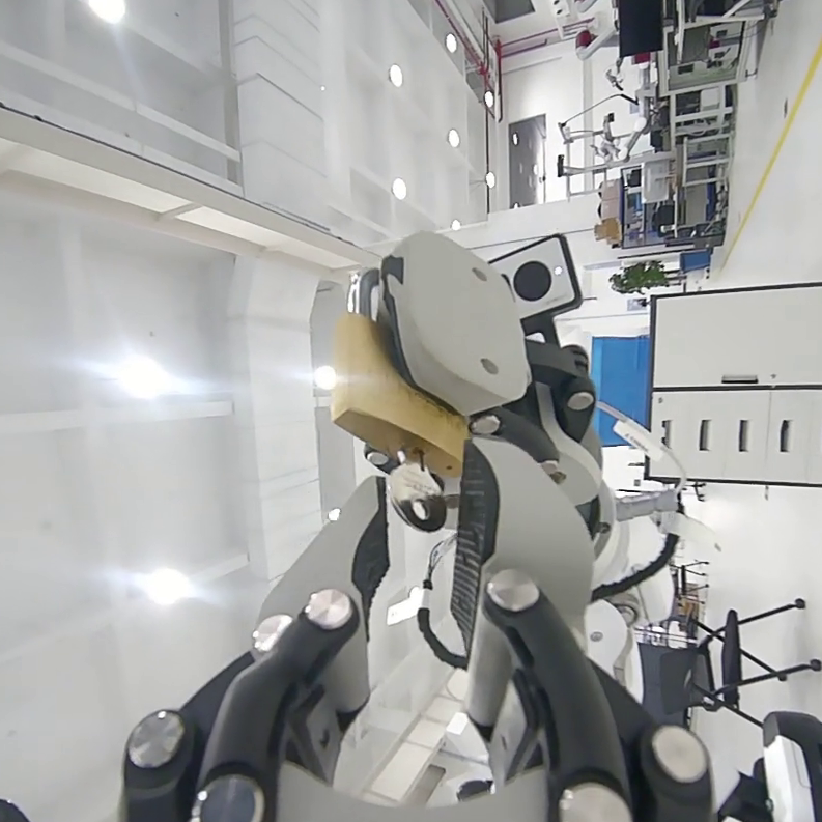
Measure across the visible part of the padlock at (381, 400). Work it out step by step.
Physical size ~ 5.4 cm
Edge pixels: (333, 348), (448, 473)
Apparent size = sqrt((448 - 333)**2 + (473 - 348)**2) = 170 px
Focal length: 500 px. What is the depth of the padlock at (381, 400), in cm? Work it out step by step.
Depth = focal length * physical size / apparent size = 500 * 5.4 / 170 = 15.9 cm
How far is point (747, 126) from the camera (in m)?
4.46
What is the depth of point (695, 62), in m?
4.73
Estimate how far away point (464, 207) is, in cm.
699.8
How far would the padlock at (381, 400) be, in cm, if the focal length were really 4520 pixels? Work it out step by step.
Depth = focal length * physical size / apparent size = 4520 * 5.4 / 170 = 143.6 cm
